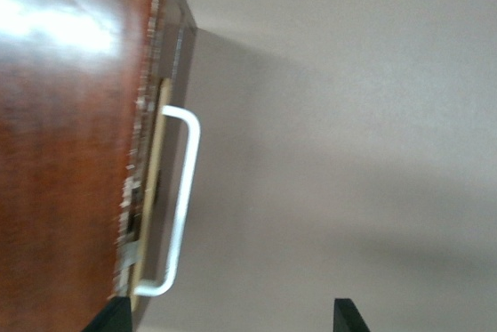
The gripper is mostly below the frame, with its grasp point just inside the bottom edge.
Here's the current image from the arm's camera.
**How does the arm need to move the fingertips, in the gripper frame, to reach the handle? Roughly is fine.**
0.04 meters to the left; 0.08 meters up; 0.13 meters forward.

